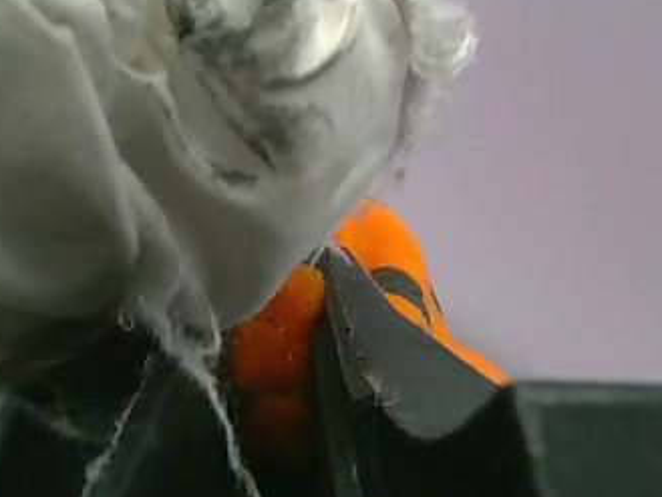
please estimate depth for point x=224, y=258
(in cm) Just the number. 8.5
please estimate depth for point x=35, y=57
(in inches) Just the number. 2.5
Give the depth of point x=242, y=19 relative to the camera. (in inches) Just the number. 2.8
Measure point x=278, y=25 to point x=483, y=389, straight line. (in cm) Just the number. 4.2
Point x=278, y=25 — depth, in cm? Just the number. 7.3
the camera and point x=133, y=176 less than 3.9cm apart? no
